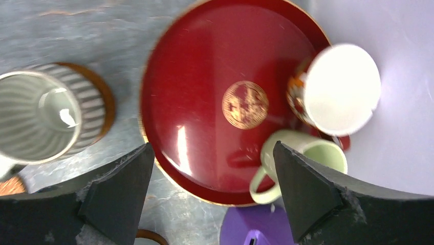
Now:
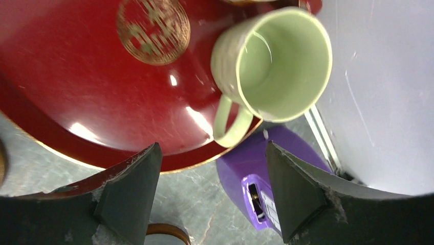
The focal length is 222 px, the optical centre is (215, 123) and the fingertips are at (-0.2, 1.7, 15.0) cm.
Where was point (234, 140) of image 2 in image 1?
[264, 200]
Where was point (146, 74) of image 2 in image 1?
[224, 127]
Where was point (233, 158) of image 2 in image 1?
[244, 213]
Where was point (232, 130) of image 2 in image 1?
[265, 193]
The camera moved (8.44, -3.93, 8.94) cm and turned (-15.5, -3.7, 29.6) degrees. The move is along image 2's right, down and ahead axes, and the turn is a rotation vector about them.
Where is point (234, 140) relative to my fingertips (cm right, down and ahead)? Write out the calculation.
Match in image 1: (264, 200)
Lens distortion: small
Without the rotation = (264, 200) rotated by (15.5, 3.7, -29.6) degrees = (293, 104)
Disparity in x = 293 − 234 = 59 px
Pixels from centre = 293 − 215 = 78 px
Depth = (focal length × move right − pixels from centre × move ahead) / disparity = (222 × 8.44 − 78 × 8.94) / 59 = (1873.68 − 697.32) / 59 = 1176.36 / 59 = 19.9 cm
Right of the camera = (x − centre x) × depth / focal length = (234 − 215) × 19.9 / 222 = 1.7 cm
Down from the camera = (y − centre y) × depth / focal length = (140 − 123) × 19.9 / 222 = 1.5 cm
Offset = (right, down, depth) − fingertips = (1.7, 1.5, 19.9) − (-0.2, 1.7, 15.0) = (1.9, -0.2, 4.9) cm
Between the fingers? no
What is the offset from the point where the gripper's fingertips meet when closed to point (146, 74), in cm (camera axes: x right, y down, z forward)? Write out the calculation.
Match in image 1: (224, 127)
Lens distortion: small
Without the rotation = (224, 127) rotated by (15.5, 3.7, -29.6) degrees = (224, 59)
Disparity in x = 224 − 146 = 78 px
Pixels from centre = 224 − 215 = 9 px
Depth = (focal length × move right − pixels from centre × move ahead) / disparity = (222 × 8.44 − 9 × 8.94) / 78 = (1873.68 − 80.46) / 78 = 1793.22 / 78 = 23.0 cm
Right of the camera = (x − centre x) × depth / focal length = (146 − 215) × 23.0 / 222 = -7.1 cm
Down from the camera = (y − centre y) × depth / focal length = (74 − 123) × 23.0 / 222 = -5.1 cm
Offset = (right, down, depth) − fingertips = (-7.1, -5.1, 23.0) − (-0.2, 1.7, 15.0) = (-6.9, -6.8, 8.0) cm
Between the fingers? no
